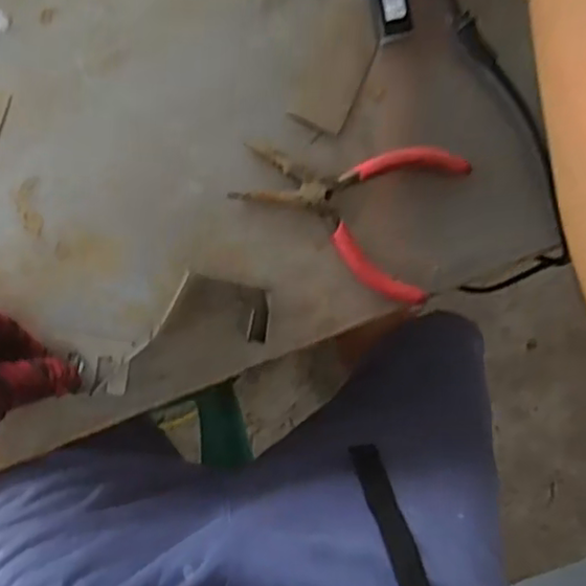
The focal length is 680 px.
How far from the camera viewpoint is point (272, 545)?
453 millimetres

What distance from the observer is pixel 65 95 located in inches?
16.46

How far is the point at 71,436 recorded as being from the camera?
44.3cm

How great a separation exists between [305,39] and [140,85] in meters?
0.11

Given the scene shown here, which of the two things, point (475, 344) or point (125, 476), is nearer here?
point (125, 476)

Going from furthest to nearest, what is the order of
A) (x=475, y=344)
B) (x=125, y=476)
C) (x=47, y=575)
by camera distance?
(x=475, y=344) > (x=125, y=476) > (x=47, y=575)

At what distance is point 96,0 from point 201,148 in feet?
0.36

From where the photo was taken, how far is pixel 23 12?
41.1cm

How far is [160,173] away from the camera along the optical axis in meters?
0.44

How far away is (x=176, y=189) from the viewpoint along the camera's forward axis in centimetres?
43.9

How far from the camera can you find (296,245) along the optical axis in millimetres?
458

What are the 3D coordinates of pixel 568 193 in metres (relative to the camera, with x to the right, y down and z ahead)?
(0.126, -0.046, 0.335)

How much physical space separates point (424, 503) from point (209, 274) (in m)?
0.25

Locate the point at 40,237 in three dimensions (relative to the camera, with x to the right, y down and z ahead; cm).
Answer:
(-16.3, -3.6, 42.4)

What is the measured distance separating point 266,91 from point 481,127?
5.73 inches

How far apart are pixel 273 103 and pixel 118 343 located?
0.19 meters

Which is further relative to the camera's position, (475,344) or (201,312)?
(475,344)

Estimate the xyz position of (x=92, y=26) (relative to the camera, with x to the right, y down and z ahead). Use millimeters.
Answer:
(-125, -165, 419)

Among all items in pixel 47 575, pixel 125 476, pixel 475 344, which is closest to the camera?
pixel 47 575

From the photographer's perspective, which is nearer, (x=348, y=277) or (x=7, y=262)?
(x=7, y=262)

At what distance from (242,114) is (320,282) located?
0.12 meters

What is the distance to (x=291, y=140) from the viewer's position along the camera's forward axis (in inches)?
17.75

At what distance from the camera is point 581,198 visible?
1.070 ft
